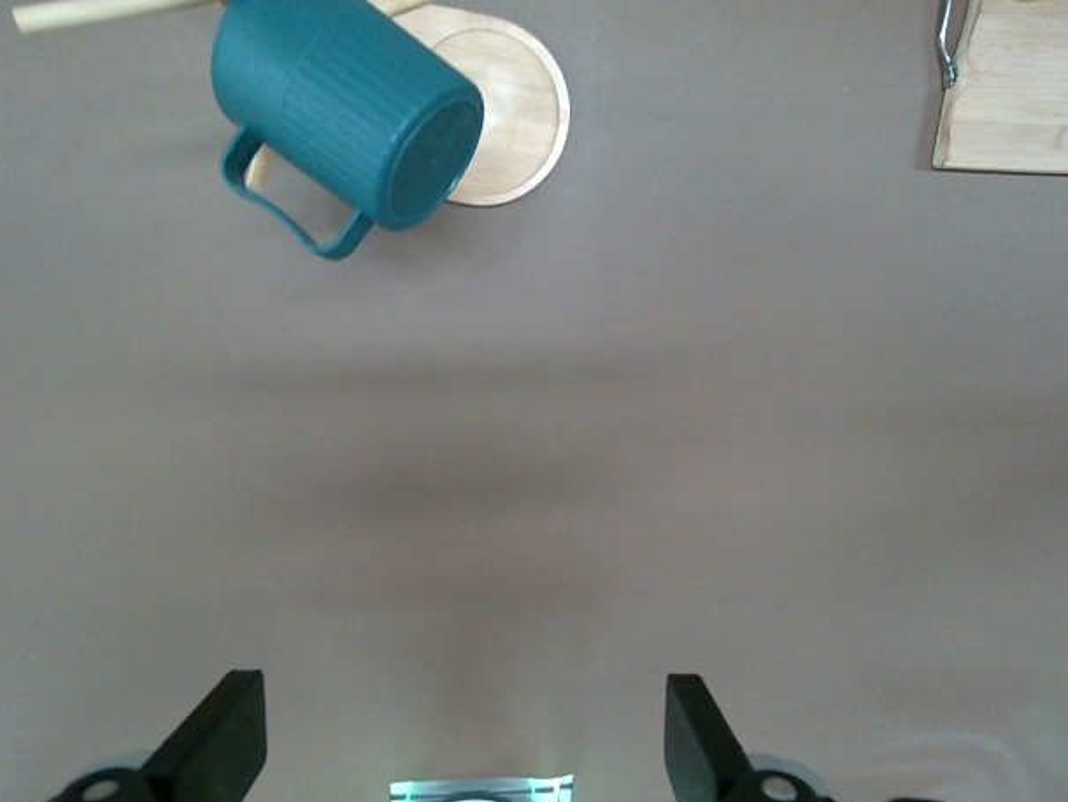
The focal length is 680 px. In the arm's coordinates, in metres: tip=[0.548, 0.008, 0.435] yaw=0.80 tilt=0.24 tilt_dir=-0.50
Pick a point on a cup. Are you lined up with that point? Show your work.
Cup: pixel (341, 114)
Where the gripper would land: (464, 339)
Offset right in the image ≈ -0.046 m
Offset up in the image ≈ 0.146 m
Image right, in the arm's axes = (cos(yaw), sin(yaw)) = (cos(0.80), sin(0.80)) = (0.697, 0.717)
Image up, in the arm's axes = (-sin(yaw), cos(yaw)) = (-0.717, 0.697)
Move = offset right × image right + offset up × image up = -0.046 × (0.697, 0.717) + 0.146 × (-0.717, 0.697) = (-0.137, 0.069) m
Target = tip + move = (0.548, 0.008) + (-0.137, 0.069) = (0.411, 0.077) m
Length of the move = √((-0.137)² + 0.069²) = 0.153 m
Lined up (within 0.02 m)? 0.153 ≥ 0.02, so no
